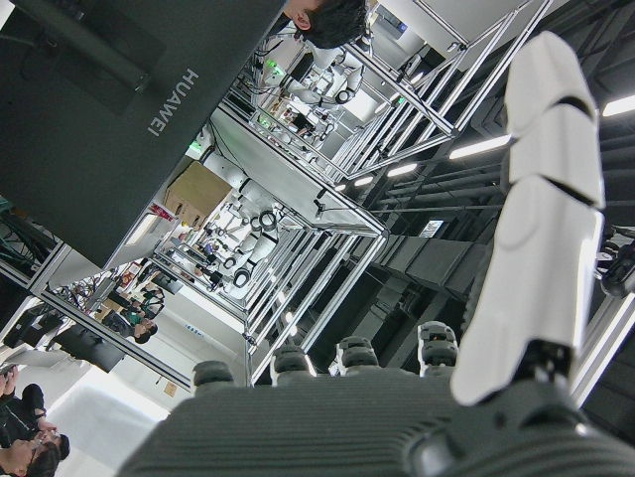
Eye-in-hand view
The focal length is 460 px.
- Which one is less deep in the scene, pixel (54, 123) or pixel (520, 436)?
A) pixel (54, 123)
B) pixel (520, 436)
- B)
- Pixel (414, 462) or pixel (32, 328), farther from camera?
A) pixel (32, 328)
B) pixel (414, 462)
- A)
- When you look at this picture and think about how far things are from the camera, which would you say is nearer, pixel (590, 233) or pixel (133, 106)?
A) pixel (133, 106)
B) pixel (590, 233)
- B)
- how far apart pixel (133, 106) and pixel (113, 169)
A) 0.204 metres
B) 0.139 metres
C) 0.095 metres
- C)
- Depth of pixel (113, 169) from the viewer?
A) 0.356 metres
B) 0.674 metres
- B)
